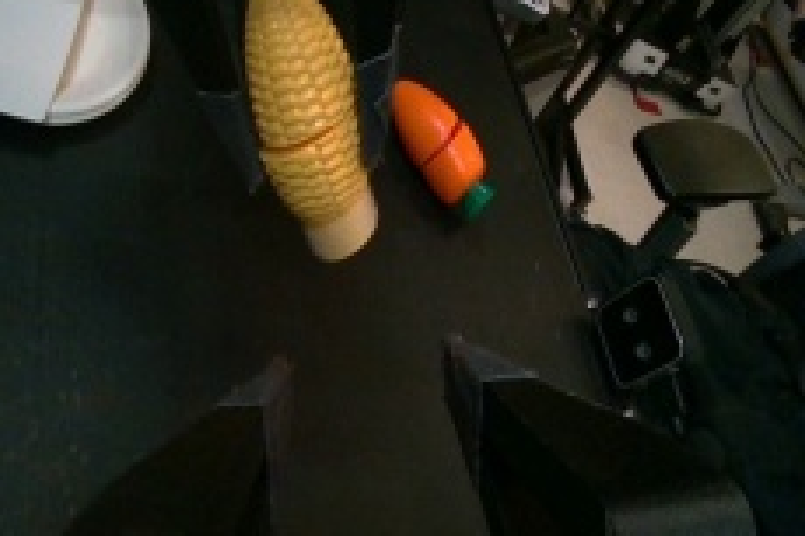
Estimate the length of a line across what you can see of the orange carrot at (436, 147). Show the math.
Real span ≈ 3.9 cm
Edge pixels: (411, 160), (471, 131)
Span in pixels = √((471 - 411)² + (160 - 131)²) = 67 px
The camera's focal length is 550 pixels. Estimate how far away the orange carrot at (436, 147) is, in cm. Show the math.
Depth = focal length · real span / span in pixels = 550 · 3.9 / 67 = 32.0 cm
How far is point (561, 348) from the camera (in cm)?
35.6
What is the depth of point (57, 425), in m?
0.22
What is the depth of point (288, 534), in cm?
24.1
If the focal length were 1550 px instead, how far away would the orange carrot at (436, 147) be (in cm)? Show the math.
Depth = focal length · real span / span in pixels = 1550 · 3.9 / 67 = 90.2 cm
